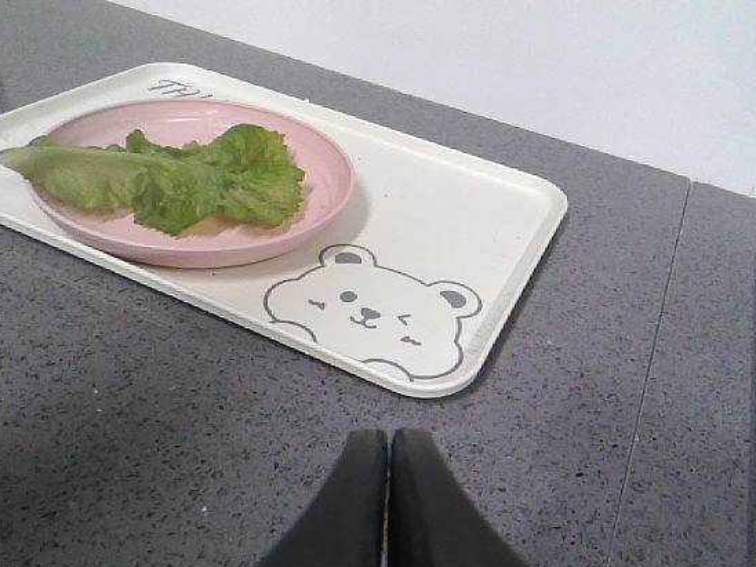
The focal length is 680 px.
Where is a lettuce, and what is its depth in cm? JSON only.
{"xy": [243, 175], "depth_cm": 44.9}
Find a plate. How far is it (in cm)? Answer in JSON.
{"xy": [215, 242], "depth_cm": 40.9}
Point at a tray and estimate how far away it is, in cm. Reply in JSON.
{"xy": [402, 293], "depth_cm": 40.7}
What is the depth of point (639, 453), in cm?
33.5
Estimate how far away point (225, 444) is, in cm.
30.1
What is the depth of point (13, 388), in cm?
30.8
